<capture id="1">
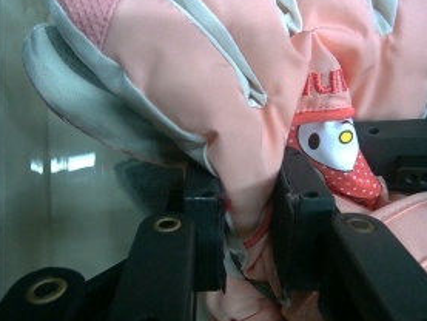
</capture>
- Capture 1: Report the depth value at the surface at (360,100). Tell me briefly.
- Roughly 93 mm.
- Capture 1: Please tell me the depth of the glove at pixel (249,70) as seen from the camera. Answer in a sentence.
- It's roughly 82 mm from the lens.
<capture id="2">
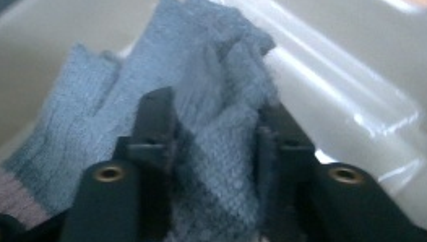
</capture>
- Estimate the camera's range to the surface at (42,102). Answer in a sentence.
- I'd say 217 mm.
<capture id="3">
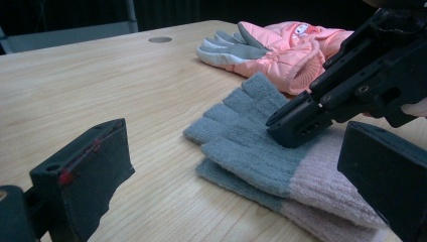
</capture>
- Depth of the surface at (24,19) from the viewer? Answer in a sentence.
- That's 1324 mm.
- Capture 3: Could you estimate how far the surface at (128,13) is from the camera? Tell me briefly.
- 1558 mm or so.
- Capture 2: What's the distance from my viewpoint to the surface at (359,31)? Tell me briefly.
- Close to 197 mm.
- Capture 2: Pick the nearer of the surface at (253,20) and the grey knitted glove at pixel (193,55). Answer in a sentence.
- Pretty sure it's the grey knitted glove at pixel (193,55).
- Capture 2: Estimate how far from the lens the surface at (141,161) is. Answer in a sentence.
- The depth is 74 mm.
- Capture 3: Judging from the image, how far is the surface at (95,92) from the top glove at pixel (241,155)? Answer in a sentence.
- It's about 211 mm.
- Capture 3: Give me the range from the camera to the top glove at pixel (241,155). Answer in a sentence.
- It's 156 mm away.
